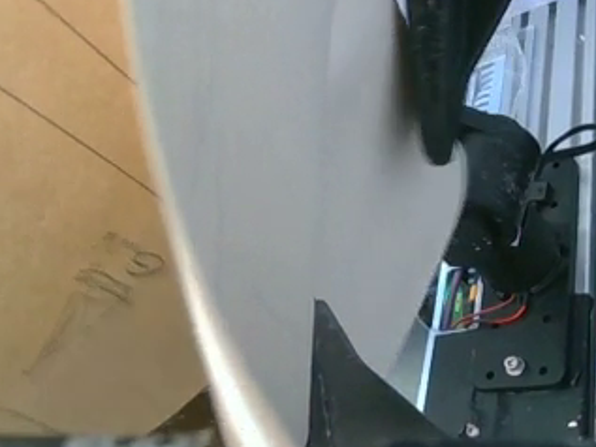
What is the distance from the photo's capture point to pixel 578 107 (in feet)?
2.043

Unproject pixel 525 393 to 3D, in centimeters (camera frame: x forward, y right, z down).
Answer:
(50.6, 15.7, 11.7)

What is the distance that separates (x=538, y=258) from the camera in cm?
51.6

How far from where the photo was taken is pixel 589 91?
0.626m

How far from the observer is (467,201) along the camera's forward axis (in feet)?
1.499

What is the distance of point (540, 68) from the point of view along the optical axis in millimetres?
682

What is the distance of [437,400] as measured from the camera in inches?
21.57

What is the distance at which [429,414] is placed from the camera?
545mm

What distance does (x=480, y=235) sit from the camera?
472mm

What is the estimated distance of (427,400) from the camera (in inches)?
21.78

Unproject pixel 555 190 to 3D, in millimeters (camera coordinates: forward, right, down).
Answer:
(583, 205, -26)

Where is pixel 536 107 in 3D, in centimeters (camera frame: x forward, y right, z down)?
(65.5, 21.4, -10.4)
